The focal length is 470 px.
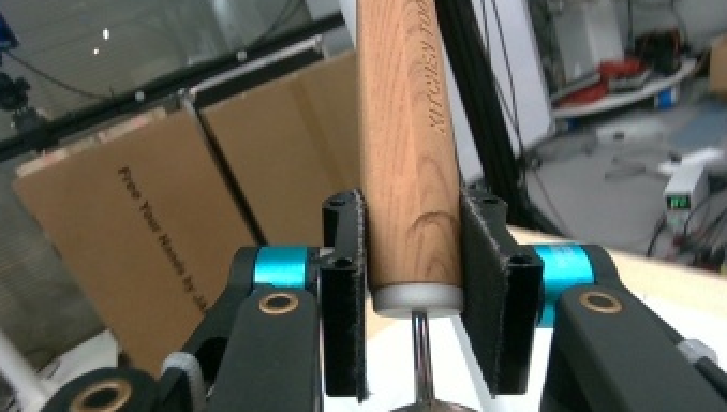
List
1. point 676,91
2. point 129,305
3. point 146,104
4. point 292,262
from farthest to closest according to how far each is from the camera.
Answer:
point 676,91, point 129,305, point 146,104, point 292,262

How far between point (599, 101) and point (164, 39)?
228.0cm

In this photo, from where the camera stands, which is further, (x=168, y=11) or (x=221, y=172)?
(x=168, y=11)

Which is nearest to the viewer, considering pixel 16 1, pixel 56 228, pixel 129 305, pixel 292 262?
pixel 292 262

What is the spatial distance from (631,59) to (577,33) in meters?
0.355

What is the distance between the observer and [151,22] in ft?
7.406

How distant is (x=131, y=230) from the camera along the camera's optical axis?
1.706 meters

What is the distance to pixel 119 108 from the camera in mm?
1016

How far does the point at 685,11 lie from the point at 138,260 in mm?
3059

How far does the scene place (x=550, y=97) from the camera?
2.689m

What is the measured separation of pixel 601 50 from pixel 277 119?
6.270ft

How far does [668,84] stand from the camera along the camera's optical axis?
246.0cm

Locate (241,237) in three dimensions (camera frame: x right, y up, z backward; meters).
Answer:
(-0.493, -0.126, -1.877)

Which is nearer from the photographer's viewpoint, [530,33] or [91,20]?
[91,20]

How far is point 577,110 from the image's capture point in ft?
8.334

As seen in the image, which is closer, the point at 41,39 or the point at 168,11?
the point at 41,39

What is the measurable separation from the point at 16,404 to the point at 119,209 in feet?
3.365

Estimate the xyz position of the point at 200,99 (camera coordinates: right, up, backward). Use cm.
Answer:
(-64.8, 42.1, -185.1)

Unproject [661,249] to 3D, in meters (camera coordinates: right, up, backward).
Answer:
(0.949, -0.141, -1.477)

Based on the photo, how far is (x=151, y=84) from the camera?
3.375ft

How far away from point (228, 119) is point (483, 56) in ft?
3.197

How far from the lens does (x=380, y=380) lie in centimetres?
45.1

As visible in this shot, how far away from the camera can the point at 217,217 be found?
1827mm
